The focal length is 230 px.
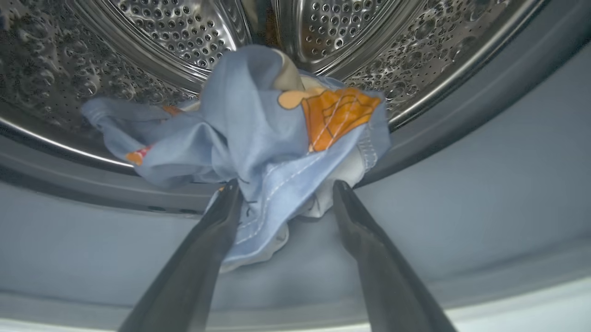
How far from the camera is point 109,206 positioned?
0.144 m

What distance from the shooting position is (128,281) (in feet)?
0.381

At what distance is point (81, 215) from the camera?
0.133m

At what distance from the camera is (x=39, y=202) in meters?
0.127

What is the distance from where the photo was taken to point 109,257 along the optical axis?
0.122 meters

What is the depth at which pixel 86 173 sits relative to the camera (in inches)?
6.00

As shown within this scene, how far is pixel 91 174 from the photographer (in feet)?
0.504

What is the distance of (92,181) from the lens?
15.0 cm
